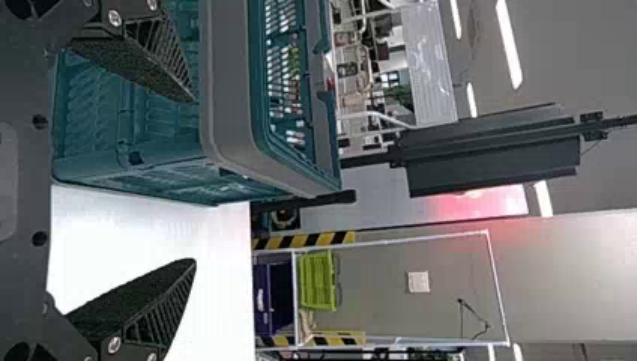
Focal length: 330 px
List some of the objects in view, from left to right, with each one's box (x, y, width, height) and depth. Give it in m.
1. white table: [48, 187, 207, 174], 0.386 m
2. teal plastic basket: [53, 0, 287, 205], 0.317 m
3. green plastic crate: [299, 251, 38, 60], 1.896 m

